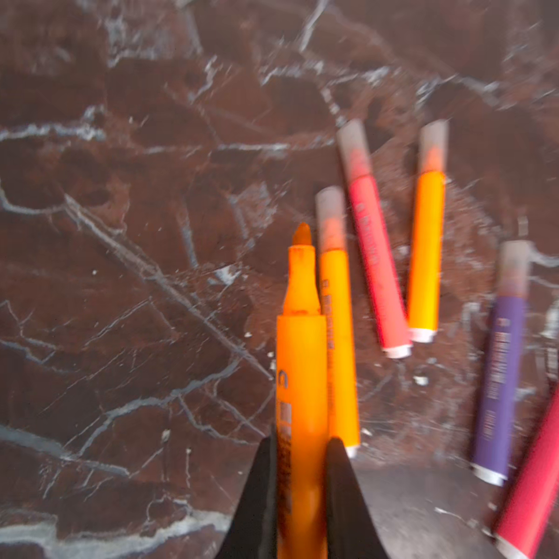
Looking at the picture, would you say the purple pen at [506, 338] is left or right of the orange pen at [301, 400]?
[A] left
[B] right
B
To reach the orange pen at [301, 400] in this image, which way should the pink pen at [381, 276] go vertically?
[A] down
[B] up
A
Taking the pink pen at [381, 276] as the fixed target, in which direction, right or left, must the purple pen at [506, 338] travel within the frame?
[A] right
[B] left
B
